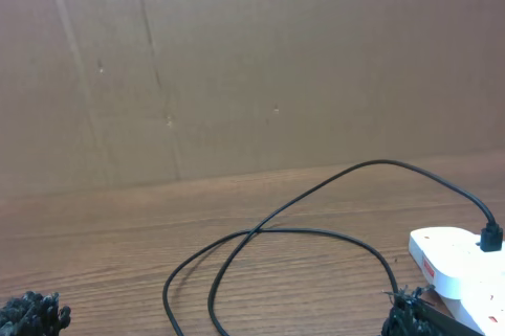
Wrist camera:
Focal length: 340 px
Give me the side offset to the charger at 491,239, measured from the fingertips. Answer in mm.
214 millimetres to the right
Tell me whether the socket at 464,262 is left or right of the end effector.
right
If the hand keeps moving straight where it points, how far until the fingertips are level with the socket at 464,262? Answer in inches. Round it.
6 inches
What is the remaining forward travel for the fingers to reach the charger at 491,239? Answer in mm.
159 millimetres
